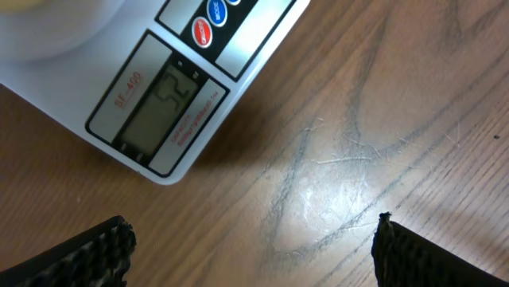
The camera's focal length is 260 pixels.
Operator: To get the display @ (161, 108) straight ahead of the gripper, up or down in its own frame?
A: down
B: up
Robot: B
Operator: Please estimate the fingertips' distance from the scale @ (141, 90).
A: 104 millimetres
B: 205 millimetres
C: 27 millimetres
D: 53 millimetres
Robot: A
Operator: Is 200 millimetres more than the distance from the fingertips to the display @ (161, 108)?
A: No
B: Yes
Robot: B
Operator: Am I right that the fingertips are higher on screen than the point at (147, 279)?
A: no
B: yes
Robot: B
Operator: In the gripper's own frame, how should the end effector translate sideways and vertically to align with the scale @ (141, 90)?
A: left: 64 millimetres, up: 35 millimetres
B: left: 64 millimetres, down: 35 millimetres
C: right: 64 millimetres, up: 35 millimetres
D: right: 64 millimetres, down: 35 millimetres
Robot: A
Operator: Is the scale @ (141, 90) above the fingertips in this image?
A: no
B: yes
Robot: B
